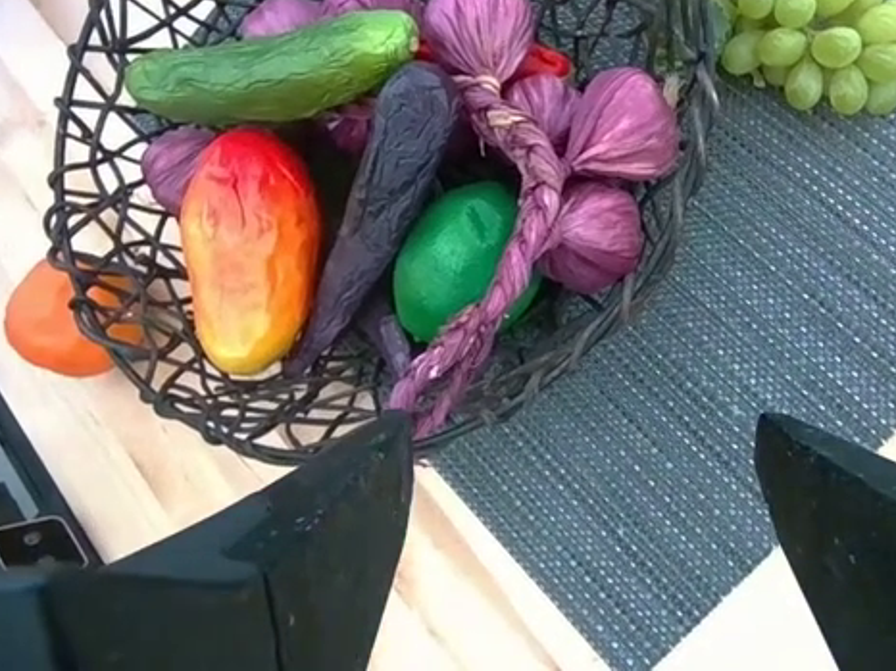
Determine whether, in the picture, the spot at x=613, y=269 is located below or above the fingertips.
Above.
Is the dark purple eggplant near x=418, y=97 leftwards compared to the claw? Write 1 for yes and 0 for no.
1
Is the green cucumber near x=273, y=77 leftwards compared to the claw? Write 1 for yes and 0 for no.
1
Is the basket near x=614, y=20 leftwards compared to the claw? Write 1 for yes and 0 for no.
0
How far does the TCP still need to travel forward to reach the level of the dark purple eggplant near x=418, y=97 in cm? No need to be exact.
About 14 cm.
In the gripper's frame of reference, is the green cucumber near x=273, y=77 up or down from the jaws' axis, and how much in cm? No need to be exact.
Up by 6 cm.
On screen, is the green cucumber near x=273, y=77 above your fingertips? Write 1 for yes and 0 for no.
1.
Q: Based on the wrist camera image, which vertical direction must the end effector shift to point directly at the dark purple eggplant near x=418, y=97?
Up.
